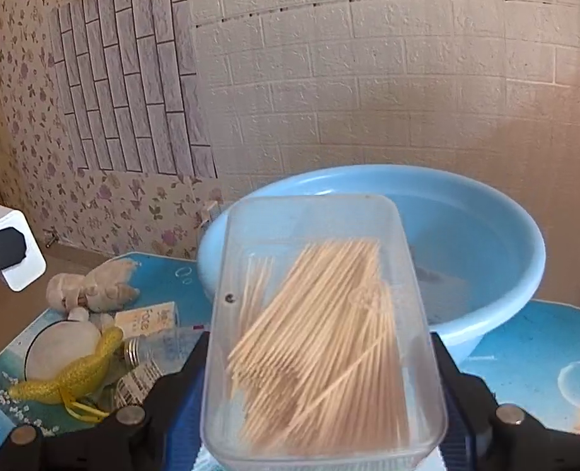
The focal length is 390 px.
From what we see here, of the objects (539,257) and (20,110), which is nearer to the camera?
(539,257)

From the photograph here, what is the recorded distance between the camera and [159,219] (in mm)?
1201

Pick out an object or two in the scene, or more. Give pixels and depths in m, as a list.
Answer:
- toothpick box (319,335): 0.113 m
- counter (565,348): 0.250 m
- blue basin (483,253): 0.298 m

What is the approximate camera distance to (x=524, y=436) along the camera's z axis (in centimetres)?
6.2

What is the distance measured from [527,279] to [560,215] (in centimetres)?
64.1

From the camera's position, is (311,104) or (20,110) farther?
(20,110)

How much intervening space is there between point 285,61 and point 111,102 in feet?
1.972

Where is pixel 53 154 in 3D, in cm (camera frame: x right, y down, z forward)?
(-94.2, -31.9, 130.7)

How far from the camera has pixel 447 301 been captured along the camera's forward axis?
0.939 ft

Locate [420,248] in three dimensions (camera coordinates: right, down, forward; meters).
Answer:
(0.128, 0.013, 0.366)

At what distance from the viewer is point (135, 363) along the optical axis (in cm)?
27.9

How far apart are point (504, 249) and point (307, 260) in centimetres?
20.8

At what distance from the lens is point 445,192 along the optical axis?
0.344m

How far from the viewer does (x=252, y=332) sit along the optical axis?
11.7 centimetres

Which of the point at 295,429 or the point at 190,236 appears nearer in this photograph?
the point at 295,429

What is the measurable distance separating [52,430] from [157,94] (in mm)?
904

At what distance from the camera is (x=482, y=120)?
0.656m

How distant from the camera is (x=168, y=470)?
67mm
